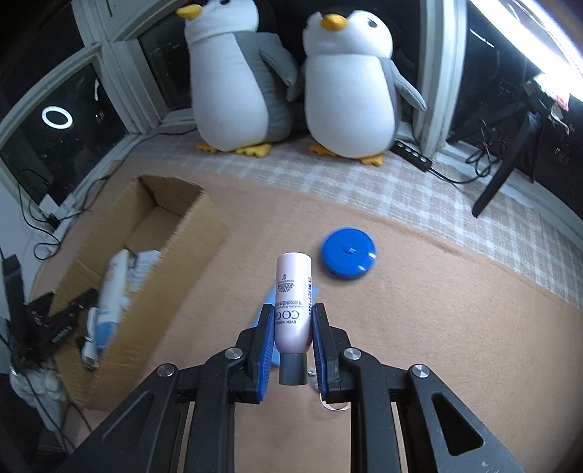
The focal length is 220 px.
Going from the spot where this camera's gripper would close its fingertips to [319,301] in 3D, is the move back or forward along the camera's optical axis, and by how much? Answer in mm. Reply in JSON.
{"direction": "forward", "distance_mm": 63}

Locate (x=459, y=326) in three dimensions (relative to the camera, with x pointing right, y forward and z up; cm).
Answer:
(15.2, 15.6, -6.7)

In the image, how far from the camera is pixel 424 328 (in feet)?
0.535

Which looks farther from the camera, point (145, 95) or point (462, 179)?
point (145, 95)

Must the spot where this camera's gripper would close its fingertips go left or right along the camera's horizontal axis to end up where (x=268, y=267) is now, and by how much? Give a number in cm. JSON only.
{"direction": "left", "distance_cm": 2.5}

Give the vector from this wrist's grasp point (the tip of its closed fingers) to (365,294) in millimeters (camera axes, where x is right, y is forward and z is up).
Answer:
(63, 59, 0)

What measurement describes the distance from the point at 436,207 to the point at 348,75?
182 mm

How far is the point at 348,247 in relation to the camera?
20.0cm

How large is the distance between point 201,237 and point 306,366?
15.2 centimetres

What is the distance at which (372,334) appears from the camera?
0.170 metres

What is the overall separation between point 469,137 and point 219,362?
0.404m

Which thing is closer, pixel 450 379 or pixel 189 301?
pixel 450 379

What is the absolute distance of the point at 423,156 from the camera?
0.847 feet

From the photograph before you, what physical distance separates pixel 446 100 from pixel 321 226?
245mm

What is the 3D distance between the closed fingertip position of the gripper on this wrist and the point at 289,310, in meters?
0.019

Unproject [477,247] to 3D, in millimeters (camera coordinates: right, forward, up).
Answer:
(208, 191, 7)

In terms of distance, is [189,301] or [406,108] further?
[406,108]

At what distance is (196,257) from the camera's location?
0.202 metres

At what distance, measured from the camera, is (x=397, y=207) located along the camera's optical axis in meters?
0.234

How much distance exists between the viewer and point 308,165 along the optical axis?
28.8 centimetres

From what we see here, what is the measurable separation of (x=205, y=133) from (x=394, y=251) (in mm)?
327

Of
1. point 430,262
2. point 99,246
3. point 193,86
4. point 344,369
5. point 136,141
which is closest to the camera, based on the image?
point 344,369

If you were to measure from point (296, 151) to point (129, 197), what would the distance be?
0.254 meters

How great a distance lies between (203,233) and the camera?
200 mm

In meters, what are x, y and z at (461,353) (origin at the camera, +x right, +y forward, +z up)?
(0.150, 0.143, -0.089)

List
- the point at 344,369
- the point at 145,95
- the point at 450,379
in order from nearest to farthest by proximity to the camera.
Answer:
the point at 344,369 → the point at 450,379 → the point at 145,95

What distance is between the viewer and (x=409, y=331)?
165 millimetres
